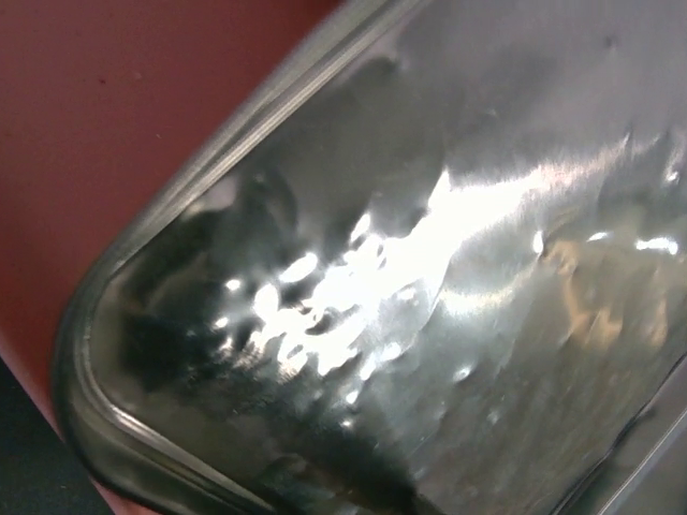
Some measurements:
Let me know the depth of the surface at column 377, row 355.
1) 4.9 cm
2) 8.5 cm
2)
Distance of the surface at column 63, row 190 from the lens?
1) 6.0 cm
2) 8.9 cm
2)
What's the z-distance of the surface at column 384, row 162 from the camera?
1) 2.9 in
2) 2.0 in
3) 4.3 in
1)
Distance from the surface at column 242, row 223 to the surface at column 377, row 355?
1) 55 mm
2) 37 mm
2)
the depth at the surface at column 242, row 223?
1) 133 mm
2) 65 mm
2)
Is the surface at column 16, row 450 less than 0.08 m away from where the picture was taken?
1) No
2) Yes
1)
